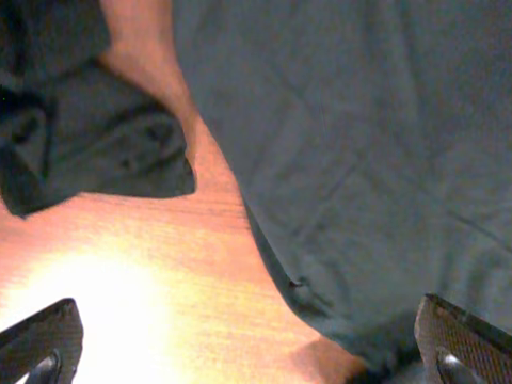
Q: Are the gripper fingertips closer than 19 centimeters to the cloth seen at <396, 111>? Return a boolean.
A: False
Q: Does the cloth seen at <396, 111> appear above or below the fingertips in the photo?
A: Above
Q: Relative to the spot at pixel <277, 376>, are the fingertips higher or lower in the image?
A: Higher
